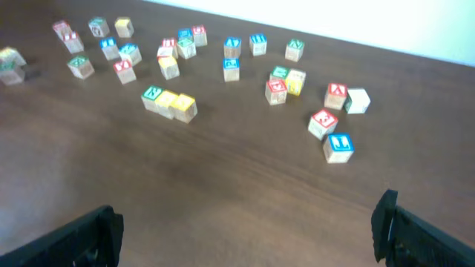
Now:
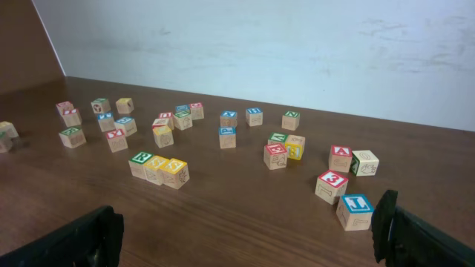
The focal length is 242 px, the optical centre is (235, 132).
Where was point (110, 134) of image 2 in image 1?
[117, 66]
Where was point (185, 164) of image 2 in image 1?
[193, 101]
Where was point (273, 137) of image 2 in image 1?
[275, 73]
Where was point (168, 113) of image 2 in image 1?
[171, 41]
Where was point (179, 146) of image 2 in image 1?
[185, 77]
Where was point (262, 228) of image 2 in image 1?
[260, 158]
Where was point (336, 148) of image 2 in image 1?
[333, 87]
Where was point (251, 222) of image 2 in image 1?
[252, 154]
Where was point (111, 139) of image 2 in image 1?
[120, 71]
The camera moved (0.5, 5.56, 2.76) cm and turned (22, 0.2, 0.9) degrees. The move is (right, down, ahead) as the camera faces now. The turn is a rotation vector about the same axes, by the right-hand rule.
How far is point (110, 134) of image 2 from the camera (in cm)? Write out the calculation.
Match in image 1: (117, 66)
Lens distortion: small
With the camera's turn undone = (117, 66) rotated by (-22, -0.2, -0.9) degrees = (119, 162)
Shift in y = 162 - 134 = 28 px
Pixels from centre = 162 - 132 = 30 px
Depth = (focal length * move down - pixels from centre * move ahead) / shift = (242 * 5.56 - 30 * 2.76) / 28 = (1345.52 - 82.8) / 28 = 1262.72 / 28 = 45.1 cm
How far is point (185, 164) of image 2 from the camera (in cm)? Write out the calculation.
Match in image 1: (193, 101)
Lens distortion: small
With the camera's turn undone = (193, 101) rotated by (-22, -0.2, -0.9) degrees = (191, 196)
Shift in y = 196 - 164 = 32 px
Pixels from centre = 196 - 132 = 64 px
Depth = (focal length * move down - pixels from centre * move ahead) / shift = (242 * 5.56 - 64 * 2.76) / 32 = (1345.52 - 176.64) / 32 = 1168.88 / 32 = 36.5 cm
